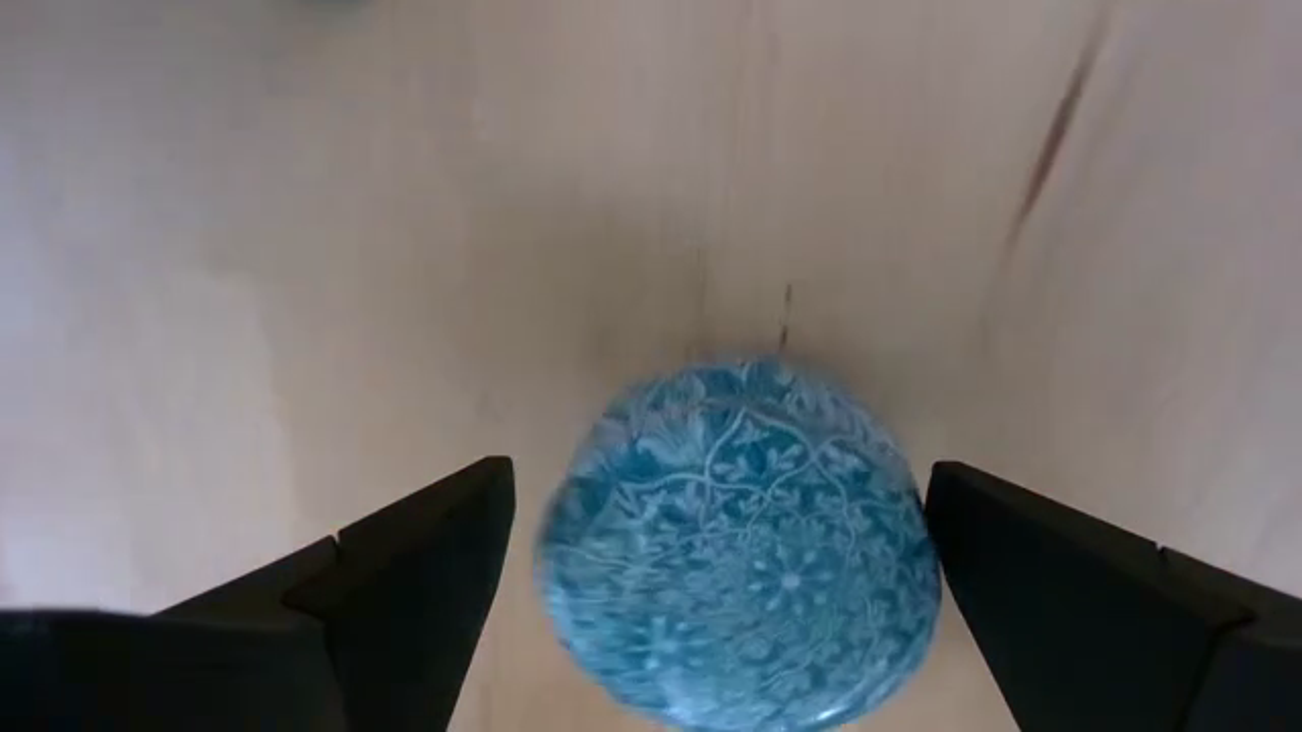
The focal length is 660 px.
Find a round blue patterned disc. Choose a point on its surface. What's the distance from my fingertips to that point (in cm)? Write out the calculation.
Where the fingertips would meet: at (718, 487), depth ≈ 11.0 cm
Round blue patterned disc: at (739, 580), depth ≈ 9.3 cm
Forward = object depth − fingertip depth = 9.3 − 11.0 = -1.7 cm
Right of the fingertips ≈ 0.2 cm
Down from the fingertips ≈ 1.0 cm
Distance = √(forward² + right² + down²) = √((-1.7)² + 0.2² + 1.0²) = 2.0 cm
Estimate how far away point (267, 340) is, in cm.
14.0
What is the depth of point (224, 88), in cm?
12.2
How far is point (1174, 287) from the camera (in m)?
0.11
